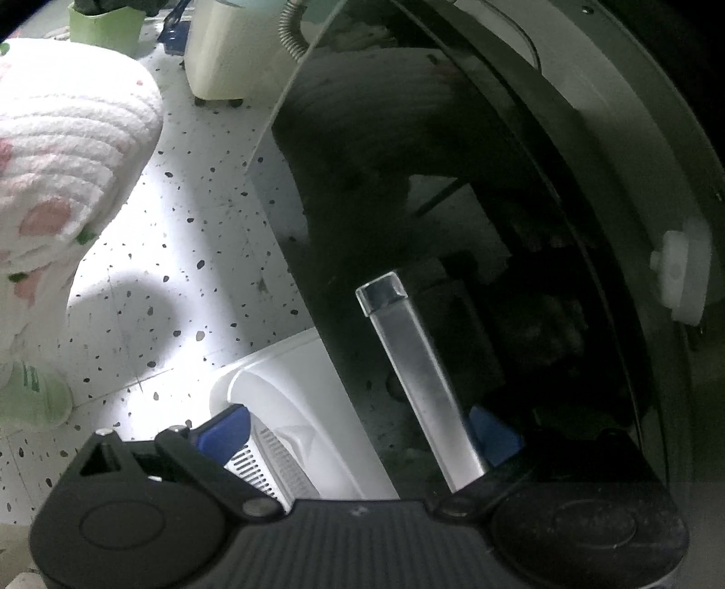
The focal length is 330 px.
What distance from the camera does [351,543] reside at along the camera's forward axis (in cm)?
4.9

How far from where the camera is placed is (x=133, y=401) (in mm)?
379

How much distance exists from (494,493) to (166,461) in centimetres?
8.1

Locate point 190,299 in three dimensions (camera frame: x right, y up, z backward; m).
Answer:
(-0.261, 0.047, -0.463)

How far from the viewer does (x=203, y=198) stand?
0.514 meters

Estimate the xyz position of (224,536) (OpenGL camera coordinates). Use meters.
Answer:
(-0.024, -0.036, -0.047)

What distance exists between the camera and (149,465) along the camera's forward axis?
0.076m

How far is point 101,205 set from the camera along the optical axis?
0.150 meters

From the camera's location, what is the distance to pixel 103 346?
14.56 inches

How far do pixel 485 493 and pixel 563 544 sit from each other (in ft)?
0.071

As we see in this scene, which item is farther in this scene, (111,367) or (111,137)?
(111,367)

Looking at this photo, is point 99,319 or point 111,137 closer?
point 111,137

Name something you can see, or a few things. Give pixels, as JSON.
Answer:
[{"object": "handle", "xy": [422, 376]}]

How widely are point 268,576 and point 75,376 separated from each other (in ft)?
1.577

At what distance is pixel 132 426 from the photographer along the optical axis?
1.209ft

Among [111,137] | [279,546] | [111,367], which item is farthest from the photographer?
[111,367]

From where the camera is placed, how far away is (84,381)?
341mm

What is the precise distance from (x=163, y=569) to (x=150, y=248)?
53.2 centimetres
